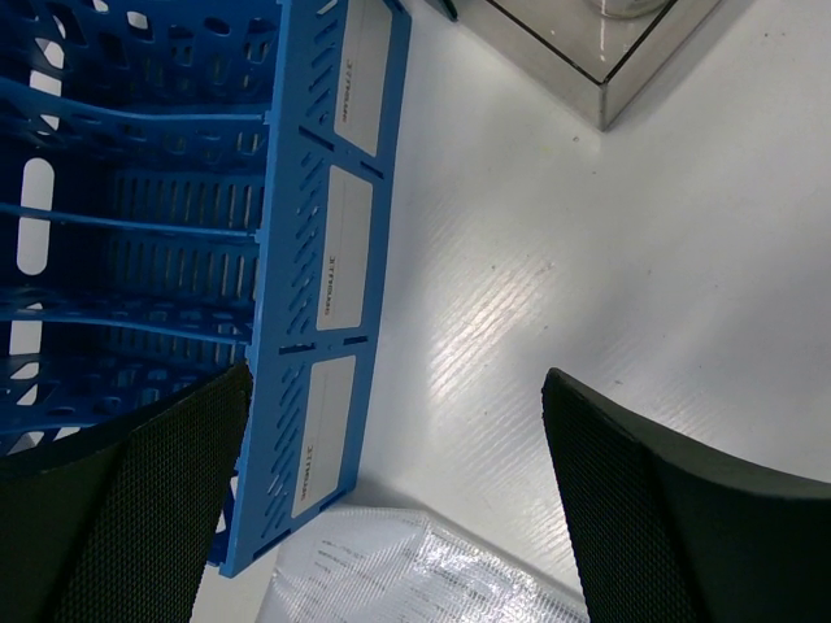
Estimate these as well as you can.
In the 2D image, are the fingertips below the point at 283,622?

No.

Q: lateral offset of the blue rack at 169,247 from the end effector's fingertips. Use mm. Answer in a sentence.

It's 188 mm left.

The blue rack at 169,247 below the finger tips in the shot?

No.

